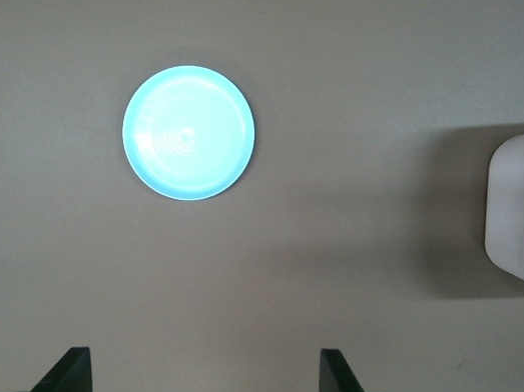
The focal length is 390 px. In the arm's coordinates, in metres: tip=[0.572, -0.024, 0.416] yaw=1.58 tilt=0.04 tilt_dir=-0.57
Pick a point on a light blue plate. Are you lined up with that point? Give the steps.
Light blue plate: pixel (187, 132)
Going straight down, the gripper lands at: (228, 232)
Gap right in the image ≈ -0.056 m
Gap up in the image ≈ 0.148 m
Image right, in the arm's axes = (cos(yaw), sin(yaw)) = (cos(1.58), sin(1.58)) = (-0.009, 1.000)
Image up, in the arm's axes = (-sin(yaw), cos(yaw)) = (-1.000, -0.009)
Move = gap right * image right + gap up * image up = -0.056 * (-0.009, 1.000) + 0.148 * (-1.000, -0.009) = (-0.147, -0.057) m
Goal = tip + move = (0.572, -0.024) + (-0.147, -0.057) = (0.425, -0.081) m
Distance to move = sqrt((-0.147)^2 + (-0.057)^2) = 0.158 m
Lined up (within 0.02 m)? 0.158 >= 0.02, so no
